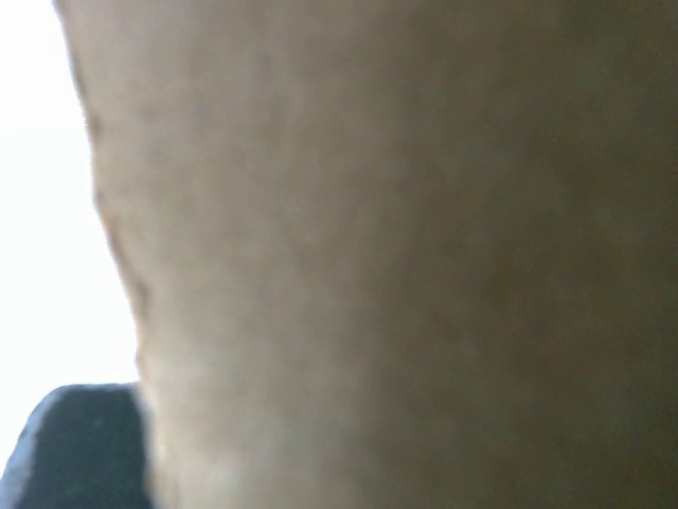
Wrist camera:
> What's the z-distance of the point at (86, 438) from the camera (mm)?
About 31 mm.
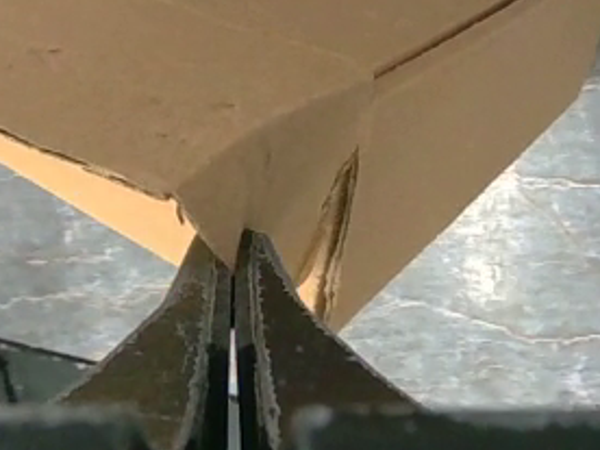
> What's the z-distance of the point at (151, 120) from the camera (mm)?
About 143 mm.
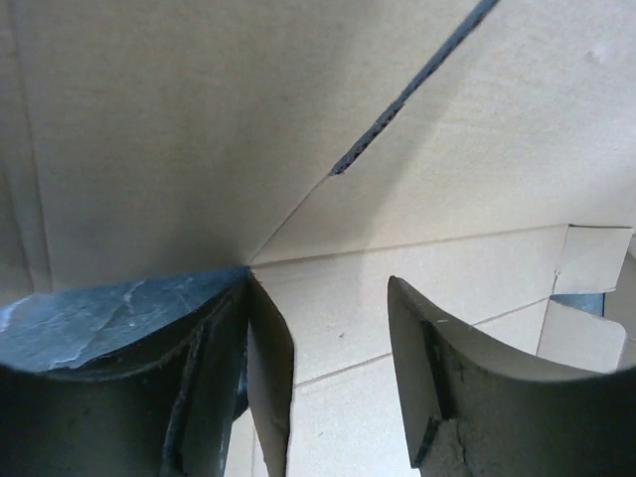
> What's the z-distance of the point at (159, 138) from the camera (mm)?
About 103 mm.
